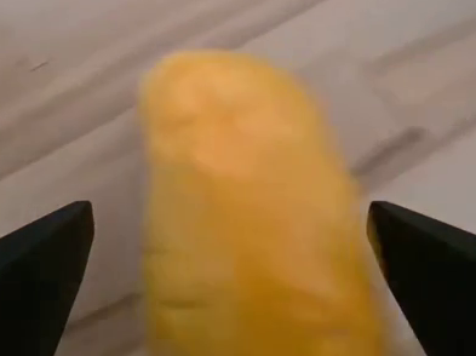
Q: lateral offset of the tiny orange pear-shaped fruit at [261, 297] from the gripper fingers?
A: right 0.3 centimetres
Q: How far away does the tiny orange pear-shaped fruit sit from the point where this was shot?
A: about 8.0 centimetres
